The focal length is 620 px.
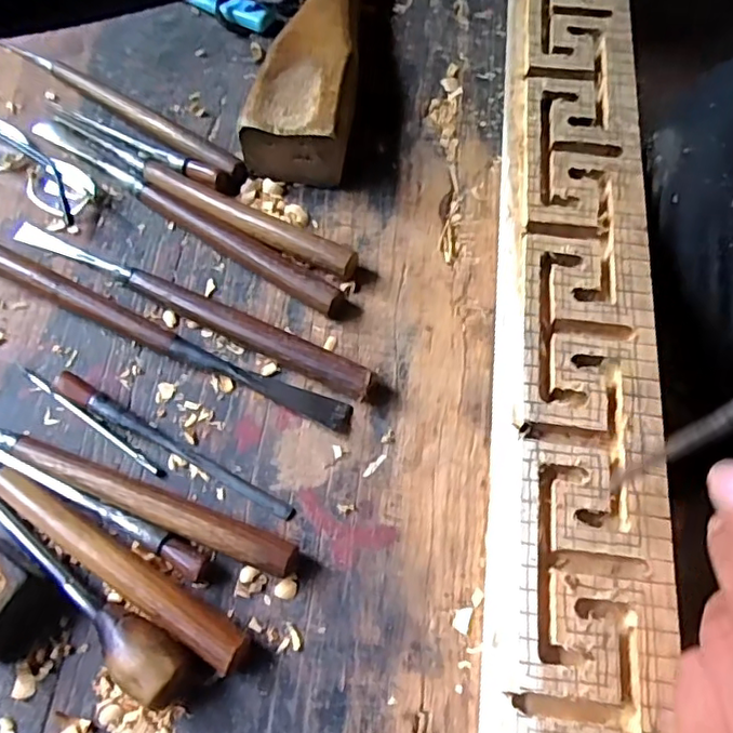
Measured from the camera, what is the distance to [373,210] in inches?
15.81

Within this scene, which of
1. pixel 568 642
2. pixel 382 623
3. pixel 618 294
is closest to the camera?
pixel 568 642

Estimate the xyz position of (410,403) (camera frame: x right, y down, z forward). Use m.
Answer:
(0.024, 0.021, 0.345)

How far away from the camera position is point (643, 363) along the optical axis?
1.054 ft

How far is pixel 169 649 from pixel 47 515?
94mm

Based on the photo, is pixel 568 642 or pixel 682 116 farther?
pixel 682 116

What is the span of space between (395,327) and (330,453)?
3.36 inches

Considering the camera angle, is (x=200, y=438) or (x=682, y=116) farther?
(x=682, y=116)

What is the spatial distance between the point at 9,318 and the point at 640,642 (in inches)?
15.03

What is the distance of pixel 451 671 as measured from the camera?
29.2 centimetres

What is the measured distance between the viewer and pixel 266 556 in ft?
0.977

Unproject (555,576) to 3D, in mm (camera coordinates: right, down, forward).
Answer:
(85, 95, 279)

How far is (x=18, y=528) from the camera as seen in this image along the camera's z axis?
1.025 ft

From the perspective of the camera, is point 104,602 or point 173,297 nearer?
point 104,602

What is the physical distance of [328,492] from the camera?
327 mm

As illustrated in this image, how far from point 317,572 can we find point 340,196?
0.774 feet

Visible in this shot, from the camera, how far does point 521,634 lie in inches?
10.63

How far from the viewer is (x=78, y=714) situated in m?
0.288

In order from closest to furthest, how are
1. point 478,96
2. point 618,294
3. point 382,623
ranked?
point 382,623
point 618,294
point 478,96

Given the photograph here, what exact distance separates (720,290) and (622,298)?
69 mm

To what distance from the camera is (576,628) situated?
270mm

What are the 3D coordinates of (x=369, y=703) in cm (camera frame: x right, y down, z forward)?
(0.1, 15.7, 28.7)

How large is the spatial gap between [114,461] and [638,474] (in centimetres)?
27.2
